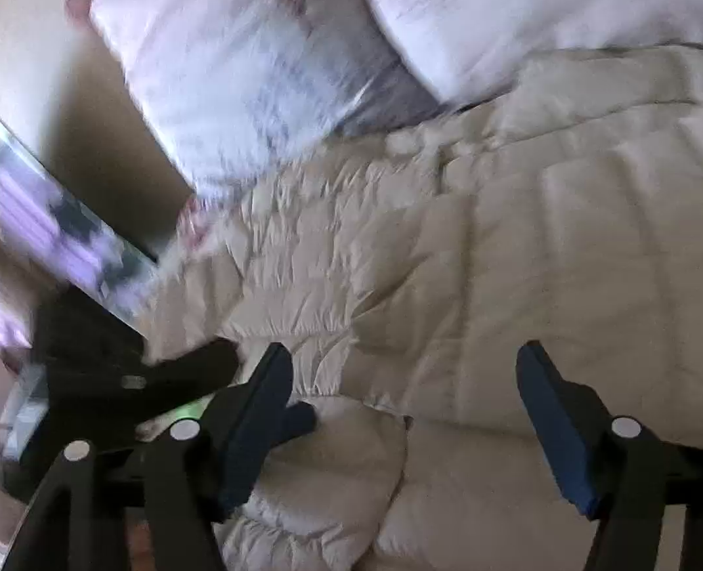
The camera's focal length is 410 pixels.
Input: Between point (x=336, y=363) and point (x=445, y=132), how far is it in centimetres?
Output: ~20.1 centimetres
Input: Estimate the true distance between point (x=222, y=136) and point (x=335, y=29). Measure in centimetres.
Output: roughly 21.8 centimetres
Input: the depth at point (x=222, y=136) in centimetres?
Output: Approximately 47.5 centimetres.
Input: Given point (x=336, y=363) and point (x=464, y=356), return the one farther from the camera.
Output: Point (x=336, y=363) lies farther out.
